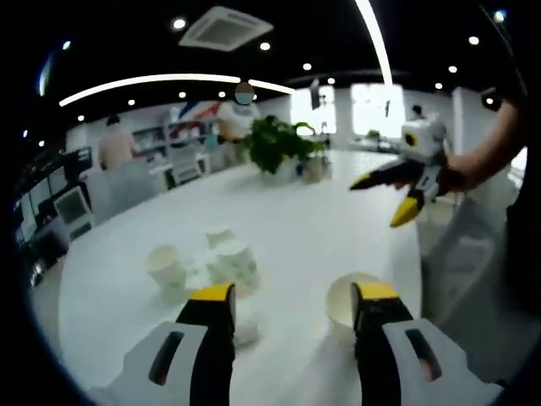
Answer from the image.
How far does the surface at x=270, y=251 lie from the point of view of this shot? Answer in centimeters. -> The z-distance from the camera to the surface at x=270, y=251 is 37.6 cm.
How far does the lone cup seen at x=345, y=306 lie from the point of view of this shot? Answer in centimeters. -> The z-distance from the camera to the lone cup seen at x=345, y=306 is 14.4 cm.
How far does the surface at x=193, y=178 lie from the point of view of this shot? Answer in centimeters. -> The z-distance from the camera to the surface at x=193, y=178 is 255.9 cm.
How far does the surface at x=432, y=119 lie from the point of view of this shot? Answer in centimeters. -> The z-distance from the camera to the surface at x=432, y=119 is 18.5 cm.
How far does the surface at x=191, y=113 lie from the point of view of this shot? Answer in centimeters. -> The z-distance from the camera to the surface at x=191, y=113 is 416.9 cm.
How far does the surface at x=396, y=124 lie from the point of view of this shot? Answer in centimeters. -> The z-distance from the camera to the surface at x=396, y=124 is 393.9 cm.
